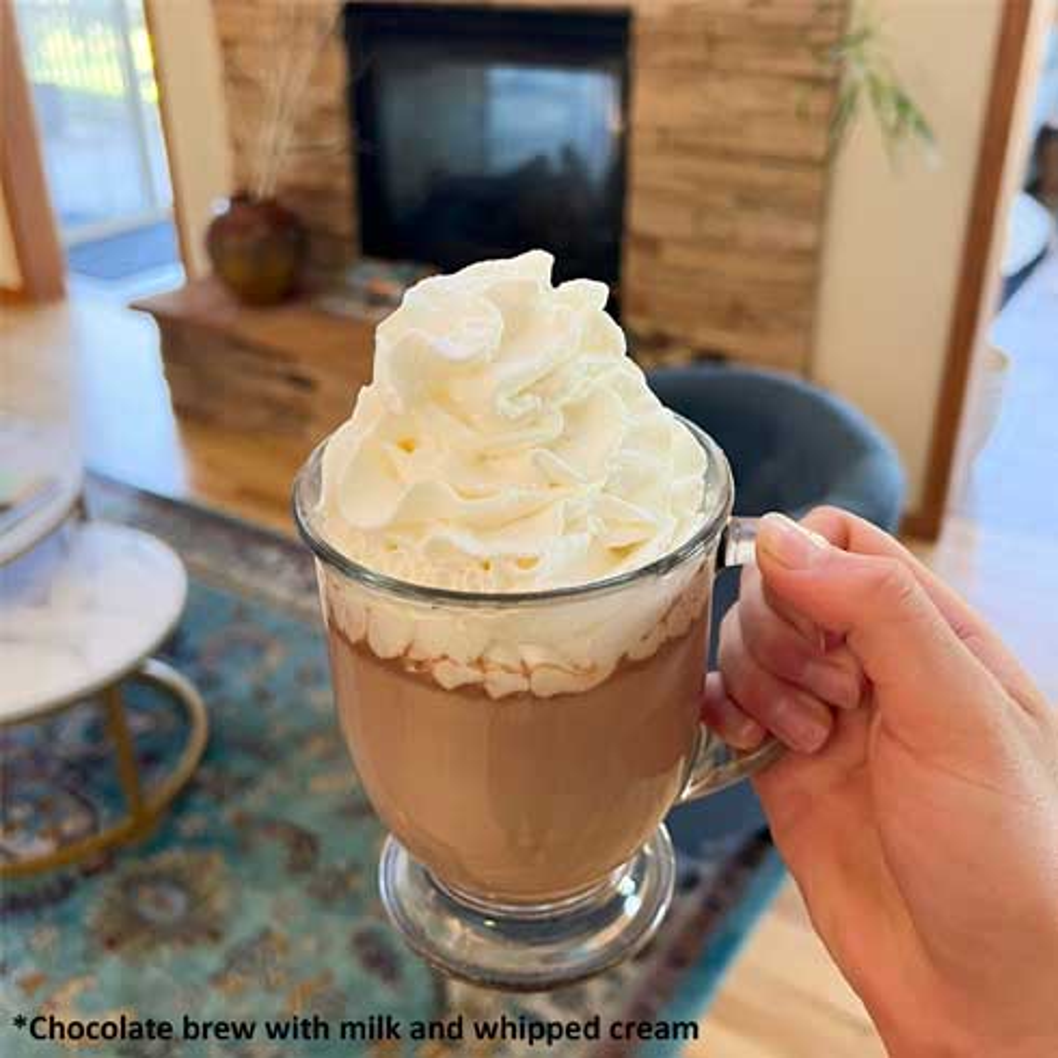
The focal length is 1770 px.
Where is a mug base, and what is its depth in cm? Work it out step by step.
Pixel: (530, 927)
Edges: (398, 927), (663, 916)
Span in pixels = sqrt((663 - 398)**2 + (927 - 916)**2) = 265 px
Real span ~ 6.4 cm
Depth = focal length * real span / span in pixels = 1770 * 6.4 / 265 = 42.7 cm
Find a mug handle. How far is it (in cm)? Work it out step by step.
Pixel: (709, 743)
Edges: (722, 789), (741, 519)
Span in pixels = sqrt((741 - 722)**2 + (789 - 519)**2) = 271 px
Real span ~ 6.6 cm
Depth = focal length * real span / span in pixels = 1770 * 6.6 / 271 = 43.1 cm
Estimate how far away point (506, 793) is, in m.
0.384
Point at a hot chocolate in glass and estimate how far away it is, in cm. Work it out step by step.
Pixel: (523, 622)
Edges: (497, 266), (543, 985)
Span in pixels = sqrt((543 - 497)**2 + (985 - 266)**2) = 720 px
Real span ~ 15.4 cm
Depth = focal length * real span / span in pixels = 1770 * 15.4 / 720 = 37.9 cm
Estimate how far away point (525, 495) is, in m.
0.370
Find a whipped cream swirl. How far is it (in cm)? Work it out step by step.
Pixel: (508, 441)
Edges: (340, 428), (702, 458)
Span in pixels = sqrt((702 - 340)**2 + (458 - 428)**2) = 363 px
Real span ~ 7.7 cm
Depth = focal length * real span / span in pixels = 1770 * 7.7 / 363 = 37.5 cm
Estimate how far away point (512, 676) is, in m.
0.369
